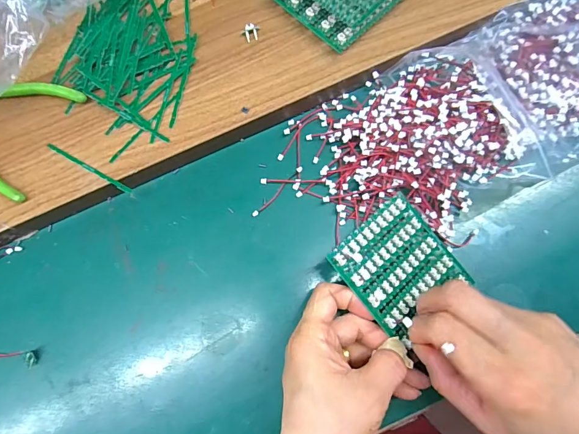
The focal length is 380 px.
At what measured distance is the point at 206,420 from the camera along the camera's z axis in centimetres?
27.7

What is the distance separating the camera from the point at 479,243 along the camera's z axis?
31.2 cm

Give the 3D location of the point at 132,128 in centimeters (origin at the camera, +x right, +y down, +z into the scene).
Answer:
(-13.3, -7.4, 30.8)

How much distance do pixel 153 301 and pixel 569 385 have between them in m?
0.270

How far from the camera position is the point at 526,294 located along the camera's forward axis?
0.304 meters

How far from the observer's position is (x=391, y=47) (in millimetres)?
328

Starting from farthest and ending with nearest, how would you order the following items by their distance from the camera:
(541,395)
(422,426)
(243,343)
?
(422,426), (243,343), (541,395)

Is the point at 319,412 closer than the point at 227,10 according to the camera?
Yes

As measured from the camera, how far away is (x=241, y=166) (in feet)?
1.073

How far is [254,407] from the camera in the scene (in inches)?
10.98

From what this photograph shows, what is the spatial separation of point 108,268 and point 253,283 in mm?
124

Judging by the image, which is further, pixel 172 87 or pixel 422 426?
pixel 422 426

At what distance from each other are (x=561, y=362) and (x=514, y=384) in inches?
1.07

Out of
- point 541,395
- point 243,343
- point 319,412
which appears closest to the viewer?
point 541,395

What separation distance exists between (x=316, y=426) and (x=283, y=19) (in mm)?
314

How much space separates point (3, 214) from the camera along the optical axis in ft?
0.948

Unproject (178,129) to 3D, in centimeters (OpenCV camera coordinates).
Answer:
(-9.3, -7.2, 30.8)

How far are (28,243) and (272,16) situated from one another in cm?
29.2

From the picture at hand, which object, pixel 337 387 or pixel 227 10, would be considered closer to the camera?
pixel 337 387

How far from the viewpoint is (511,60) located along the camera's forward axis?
0.326 meters

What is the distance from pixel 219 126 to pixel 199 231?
89 millimetres

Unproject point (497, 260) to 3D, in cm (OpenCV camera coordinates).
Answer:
(15.8, 3.4, 31.2)

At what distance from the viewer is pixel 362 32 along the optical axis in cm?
32.0
